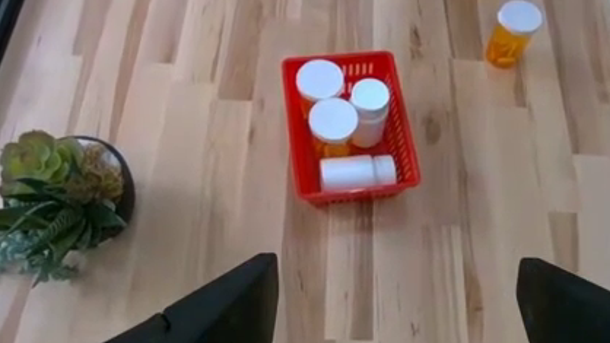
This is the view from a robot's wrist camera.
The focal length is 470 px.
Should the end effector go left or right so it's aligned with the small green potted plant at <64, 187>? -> left
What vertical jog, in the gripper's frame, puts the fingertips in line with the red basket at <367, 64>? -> up: 2.0 cm
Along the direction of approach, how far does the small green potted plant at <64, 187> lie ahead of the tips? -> 23.8 cm
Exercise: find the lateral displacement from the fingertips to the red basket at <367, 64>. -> left: 0.7 cm
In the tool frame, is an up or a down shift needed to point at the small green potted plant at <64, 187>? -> down
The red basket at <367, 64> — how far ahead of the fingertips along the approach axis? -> 40.5 cm
